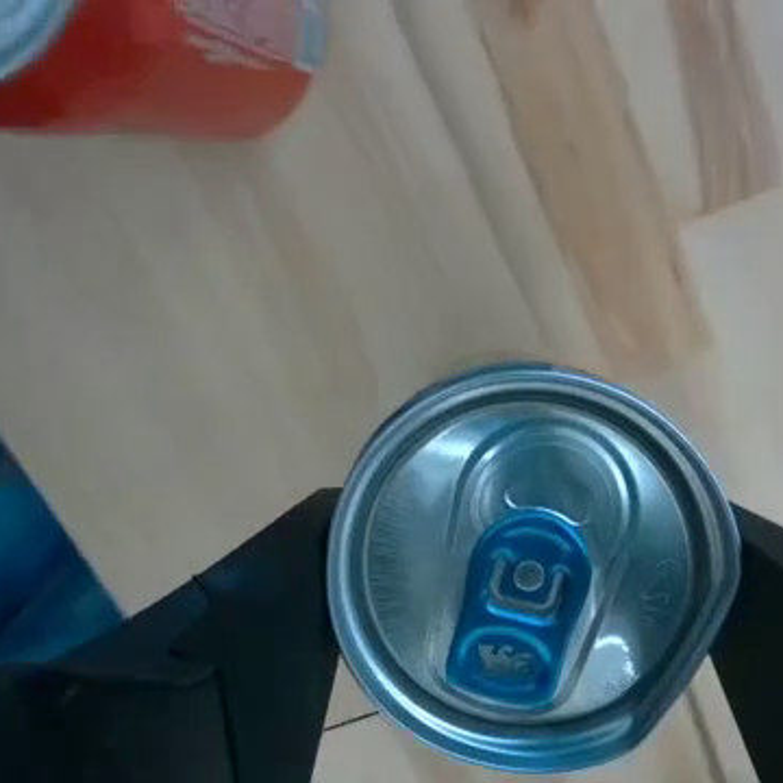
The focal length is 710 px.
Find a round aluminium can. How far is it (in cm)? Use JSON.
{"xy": [531, 551], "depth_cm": 8.7}
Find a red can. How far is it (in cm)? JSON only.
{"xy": [68, 66], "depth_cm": 10.8}
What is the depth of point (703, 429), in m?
0.293
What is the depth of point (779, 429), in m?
0.291
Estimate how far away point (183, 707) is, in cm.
5.1
